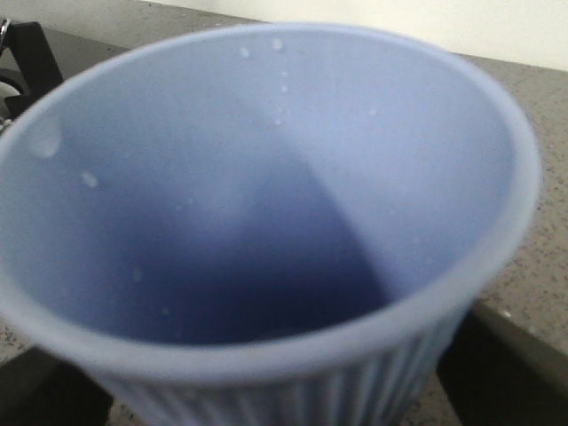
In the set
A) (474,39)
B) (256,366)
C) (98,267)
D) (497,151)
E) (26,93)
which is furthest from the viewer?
(474,39)

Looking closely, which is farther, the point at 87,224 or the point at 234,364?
the point at 87,224

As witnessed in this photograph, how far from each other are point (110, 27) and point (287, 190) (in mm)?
383

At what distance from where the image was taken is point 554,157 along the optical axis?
228mm

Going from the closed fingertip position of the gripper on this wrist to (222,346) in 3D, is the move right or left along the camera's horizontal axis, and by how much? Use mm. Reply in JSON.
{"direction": "left", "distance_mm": 20}

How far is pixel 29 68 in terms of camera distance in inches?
9.88

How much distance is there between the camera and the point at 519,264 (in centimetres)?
17.9

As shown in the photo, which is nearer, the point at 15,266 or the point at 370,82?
the point at 15,266

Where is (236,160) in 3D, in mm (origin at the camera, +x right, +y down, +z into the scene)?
(-12, -10, 105)

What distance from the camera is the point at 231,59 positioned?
95 millimetres

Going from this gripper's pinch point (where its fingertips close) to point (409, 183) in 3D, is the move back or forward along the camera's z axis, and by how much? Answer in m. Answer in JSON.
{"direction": "back", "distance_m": 0.028}

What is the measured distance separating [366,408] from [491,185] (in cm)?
3.6

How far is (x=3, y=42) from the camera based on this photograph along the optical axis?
23.7 centimetres

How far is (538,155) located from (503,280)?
0.091 meters

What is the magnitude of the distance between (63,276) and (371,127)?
0.215 feet

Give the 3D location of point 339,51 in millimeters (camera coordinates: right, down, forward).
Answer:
(11, -32, 91)

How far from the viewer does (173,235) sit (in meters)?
0.104

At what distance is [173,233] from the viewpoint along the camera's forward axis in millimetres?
104

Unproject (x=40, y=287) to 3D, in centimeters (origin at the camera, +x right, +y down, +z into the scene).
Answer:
(-3.7, 1.2, 6.5)

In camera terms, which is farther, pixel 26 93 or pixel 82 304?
pixel 26 93

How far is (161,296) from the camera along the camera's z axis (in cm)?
10.6

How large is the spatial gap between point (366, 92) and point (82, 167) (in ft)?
0.191

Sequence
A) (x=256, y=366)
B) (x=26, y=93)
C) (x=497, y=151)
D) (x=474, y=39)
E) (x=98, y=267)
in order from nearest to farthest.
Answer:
(x=256, y=366)
(x=497, y=151)
(x=98, y=267)
(x=26, y=93)
(x=474, y=39)

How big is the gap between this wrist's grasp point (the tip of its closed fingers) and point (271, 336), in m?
0.041

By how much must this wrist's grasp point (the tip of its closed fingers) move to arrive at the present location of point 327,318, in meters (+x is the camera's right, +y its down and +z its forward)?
(0.013, 0.007, 0.029)

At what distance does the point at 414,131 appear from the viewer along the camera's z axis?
85 millimetres
